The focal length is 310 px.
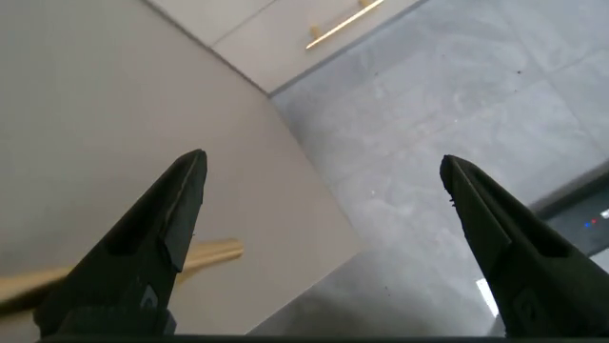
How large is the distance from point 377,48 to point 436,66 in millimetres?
138

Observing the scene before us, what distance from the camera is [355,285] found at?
2.207 ft

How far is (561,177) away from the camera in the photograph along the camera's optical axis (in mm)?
575

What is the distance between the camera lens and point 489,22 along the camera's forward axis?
0.641 metres

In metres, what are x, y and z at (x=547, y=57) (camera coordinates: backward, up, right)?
(-0.601, 0.222, 0.477)

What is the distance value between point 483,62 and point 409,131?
0.667 feet

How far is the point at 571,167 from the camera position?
0.576m

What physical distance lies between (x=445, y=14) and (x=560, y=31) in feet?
0.705

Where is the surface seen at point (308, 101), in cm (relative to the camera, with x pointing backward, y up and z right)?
(-76.7, 17.2, 1.3)

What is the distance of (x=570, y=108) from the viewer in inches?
23.00

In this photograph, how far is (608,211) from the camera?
542mm

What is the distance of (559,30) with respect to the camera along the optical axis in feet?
1.953

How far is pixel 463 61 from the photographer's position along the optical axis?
2.144 feet

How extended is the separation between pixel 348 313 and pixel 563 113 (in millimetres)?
583
